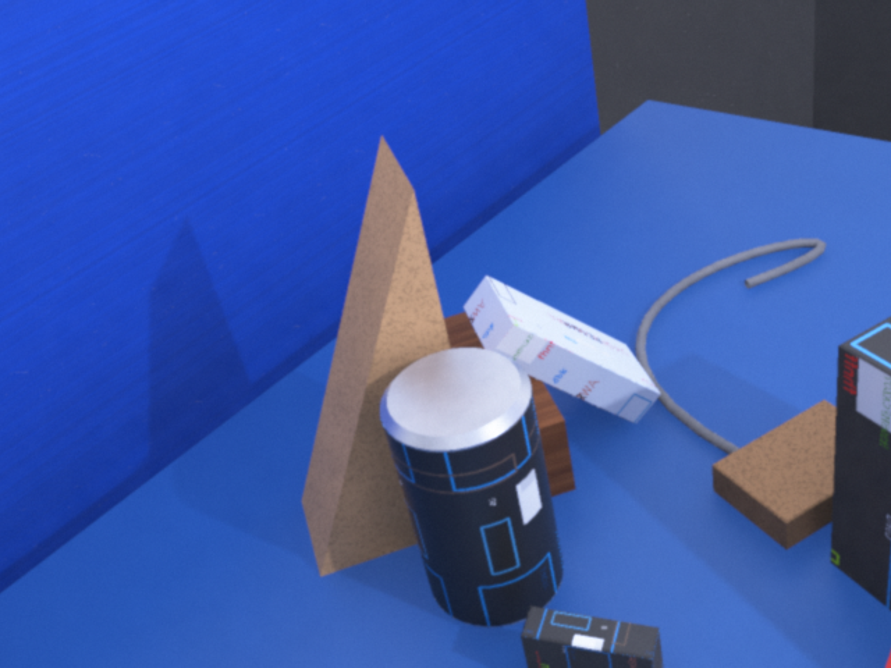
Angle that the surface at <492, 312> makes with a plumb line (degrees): 46
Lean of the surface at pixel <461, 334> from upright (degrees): 90
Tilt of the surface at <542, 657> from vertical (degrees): 0
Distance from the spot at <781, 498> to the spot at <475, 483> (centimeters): 16.1
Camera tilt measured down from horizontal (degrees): 36
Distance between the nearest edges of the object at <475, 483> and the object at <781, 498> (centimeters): 8.6
